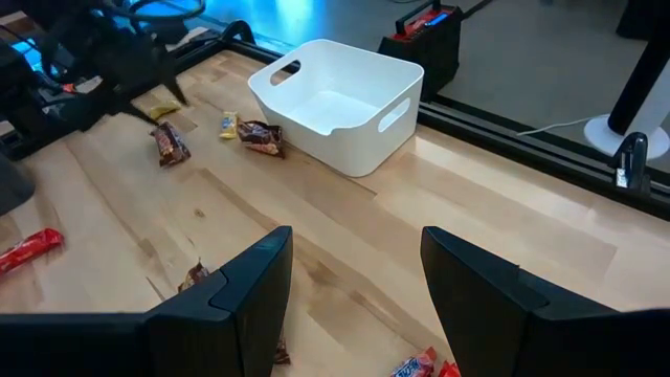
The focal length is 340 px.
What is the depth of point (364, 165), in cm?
38.3
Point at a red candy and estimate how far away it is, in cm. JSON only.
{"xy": [45, 240], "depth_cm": 39.3}
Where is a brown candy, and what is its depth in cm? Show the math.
Position in the image: (262, 137)
Edges: (258, 150), (265, 124)
Apparent size = sqrt((265 - 258)^2 + (150 - 124)^2) = 27 px
True size: about 3.6 cm
Distance = focal length * true size / apparent size = 340 * 3.6 / 27 = 45.3 cm
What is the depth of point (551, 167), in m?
0.353
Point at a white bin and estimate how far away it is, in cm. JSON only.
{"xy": [342, 106], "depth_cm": 49.4}
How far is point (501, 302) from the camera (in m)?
0.068
